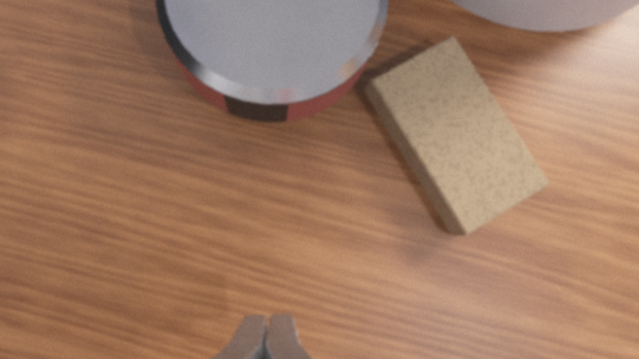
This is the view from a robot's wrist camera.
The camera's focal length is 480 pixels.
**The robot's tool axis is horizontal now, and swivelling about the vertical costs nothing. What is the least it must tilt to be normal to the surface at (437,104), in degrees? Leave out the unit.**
90

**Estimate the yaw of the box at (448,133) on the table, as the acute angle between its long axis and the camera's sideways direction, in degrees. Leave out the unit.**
60

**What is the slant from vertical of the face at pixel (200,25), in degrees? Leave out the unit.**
90

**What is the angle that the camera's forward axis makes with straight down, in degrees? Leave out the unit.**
10

